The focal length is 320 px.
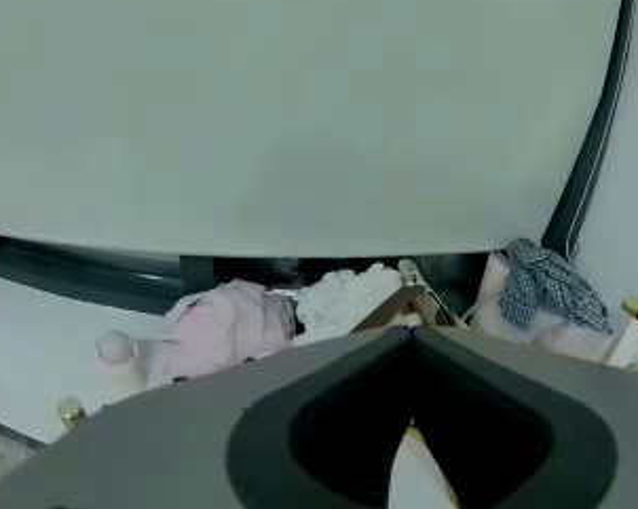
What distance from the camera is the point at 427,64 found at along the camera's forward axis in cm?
47.4

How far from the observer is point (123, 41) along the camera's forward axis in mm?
444

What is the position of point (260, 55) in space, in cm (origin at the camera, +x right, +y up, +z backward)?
(-11.0, 31.5, -46.6)

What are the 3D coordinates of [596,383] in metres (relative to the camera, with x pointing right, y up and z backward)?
(0.065, -0.037, -0.061)

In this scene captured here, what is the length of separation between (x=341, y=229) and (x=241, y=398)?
58.8 centimetres

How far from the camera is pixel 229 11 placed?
0.426 metres

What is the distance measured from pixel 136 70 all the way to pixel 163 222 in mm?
279

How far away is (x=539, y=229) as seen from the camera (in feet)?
2.331

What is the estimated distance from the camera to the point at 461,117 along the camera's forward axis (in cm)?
53.2

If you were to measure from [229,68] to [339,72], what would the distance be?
0.184 metres

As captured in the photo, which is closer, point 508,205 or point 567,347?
point 567,347

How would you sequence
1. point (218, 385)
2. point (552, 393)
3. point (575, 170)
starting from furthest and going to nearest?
point (575, 170) > point (218, 385) > point (552, 393)

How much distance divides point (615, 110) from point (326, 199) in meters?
0.708

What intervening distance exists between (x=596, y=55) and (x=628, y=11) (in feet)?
0.486

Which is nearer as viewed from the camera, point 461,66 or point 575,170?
point 461,66

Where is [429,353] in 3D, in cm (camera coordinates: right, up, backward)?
(3.3, -3.2, -9.6)

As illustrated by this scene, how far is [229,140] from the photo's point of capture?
0.543m

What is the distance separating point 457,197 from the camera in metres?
0.635

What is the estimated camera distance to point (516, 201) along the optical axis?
25.74 inches

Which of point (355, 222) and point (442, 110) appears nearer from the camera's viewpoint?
point (442, 110)

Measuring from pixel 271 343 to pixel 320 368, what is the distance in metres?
0.618

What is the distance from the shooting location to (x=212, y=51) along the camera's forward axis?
1.510 ft

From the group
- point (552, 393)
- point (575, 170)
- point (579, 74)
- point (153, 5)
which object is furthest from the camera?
point (575, 170)
